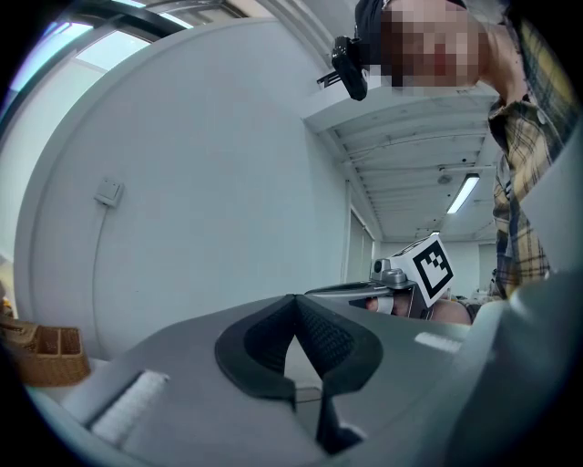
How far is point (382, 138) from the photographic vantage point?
1240 millimetres

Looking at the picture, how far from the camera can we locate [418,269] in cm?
12.6

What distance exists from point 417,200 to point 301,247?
2737 mm

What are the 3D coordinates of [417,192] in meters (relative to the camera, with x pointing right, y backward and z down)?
(2.249, -1.938, -0.682)

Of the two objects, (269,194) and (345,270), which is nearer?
(269,194)

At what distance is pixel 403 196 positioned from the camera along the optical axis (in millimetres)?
2163

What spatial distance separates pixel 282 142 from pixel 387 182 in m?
1.981

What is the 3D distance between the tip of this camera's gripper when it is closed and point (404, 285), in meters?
0.123

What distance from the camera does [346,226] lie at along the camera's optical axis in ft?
5.533

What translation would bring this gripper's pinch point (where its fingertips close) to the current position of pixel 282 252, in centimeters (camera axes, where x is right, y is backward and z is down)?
(-7.1, -70.9, 7.7)

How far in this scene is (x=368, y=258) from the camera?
3.651 m

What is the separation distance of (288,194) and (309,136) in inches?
27.34

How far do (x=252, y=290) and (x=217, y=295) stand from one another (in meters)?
0.182

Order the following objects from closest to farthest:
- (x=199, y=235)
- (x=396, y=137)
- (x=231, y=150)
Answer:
(x=199, y=235)
(x=231, y=150)
(x=396, y=137)

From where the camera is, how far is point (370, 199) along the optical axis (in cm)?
255.6

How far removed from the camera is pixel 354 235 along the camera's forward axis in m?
2.539

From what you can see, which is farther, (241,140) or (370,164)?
(370,164)

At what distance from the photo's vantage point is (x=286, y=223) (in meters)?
0.851

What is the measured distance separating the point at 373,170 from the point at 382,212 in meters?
1.562

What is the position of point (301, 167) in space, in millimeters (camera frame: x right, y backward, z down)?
(60, -994, -483)

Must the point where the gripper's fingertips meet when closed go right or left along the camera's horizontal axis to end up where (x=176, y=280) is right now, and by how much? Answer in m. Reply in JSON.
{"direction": "left", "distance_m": 0.429}

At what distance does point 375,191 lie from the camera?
88.72 inches

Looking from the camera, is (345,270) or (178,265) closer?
(178,265)

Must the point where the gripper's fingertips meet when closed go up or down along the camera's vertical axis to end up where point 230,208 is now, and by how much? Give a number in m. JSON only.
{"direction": "up", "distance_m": 0.151}

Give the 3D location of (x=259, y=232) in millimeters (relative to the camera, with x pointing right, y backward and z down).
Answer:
(-174, -690, 8)

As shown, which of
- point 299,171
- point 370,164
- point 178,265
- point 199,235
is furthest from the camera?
point 370,164

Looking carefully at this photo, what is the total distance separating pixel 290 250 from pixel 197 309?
1.948ft
